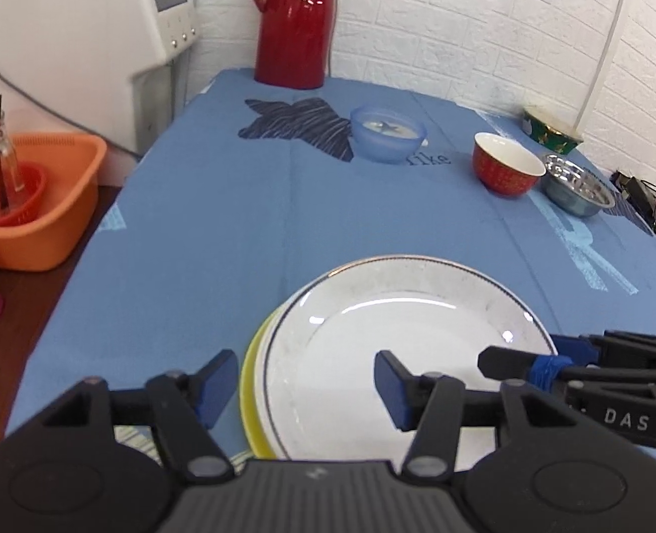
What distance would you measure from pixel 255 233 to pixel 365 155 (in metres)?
0.214

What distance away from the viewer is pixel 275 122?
0.493 meters

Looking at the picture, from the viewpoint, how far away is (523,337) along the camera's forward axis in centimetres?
22.1

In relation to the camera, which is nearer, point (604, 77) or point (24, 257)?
point (24, 257)

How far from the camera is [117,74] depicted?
0.474m

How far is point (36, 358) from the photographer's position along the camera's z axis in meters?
0.191

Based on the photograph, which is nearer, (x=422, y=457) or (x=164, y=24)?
(x=422, y=457)

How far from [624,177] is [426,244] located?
3.275 feet

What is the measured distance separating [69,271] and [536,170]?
68.3cm

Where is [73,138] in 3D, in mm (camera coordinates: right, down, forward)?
(-449, -227, 522)

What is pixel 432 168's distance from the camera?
470mm

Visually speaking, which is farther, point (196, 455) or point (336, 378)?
point (336, 378)

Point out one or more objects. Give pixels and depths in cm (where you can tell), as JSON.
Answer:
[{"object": "blue bowl", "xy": [387, 134]}, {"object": "red bowl", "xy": [507, 167], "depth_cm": 40.8}, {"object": "red thermos jug", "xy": [296, 13], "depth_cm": 54.0}, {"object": "yellow plate", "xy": [247, 385]}, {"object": "blue tablecloth", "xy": [218, 234], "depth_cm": 30.9}, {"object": "white plate", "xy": [409, 335], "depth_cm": 23.5}]

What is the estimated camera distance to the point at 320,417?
190 mm

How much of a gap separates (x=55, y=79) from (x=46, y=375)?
0.550 meters

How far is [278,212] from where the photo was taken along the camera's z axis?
34.5 centimetres

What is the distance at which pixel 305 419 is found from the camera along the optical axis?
18.6 centimetres

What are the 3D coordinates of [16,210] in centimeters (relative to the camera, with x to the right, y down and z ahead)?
(-52.2, -9.5, 46.1)
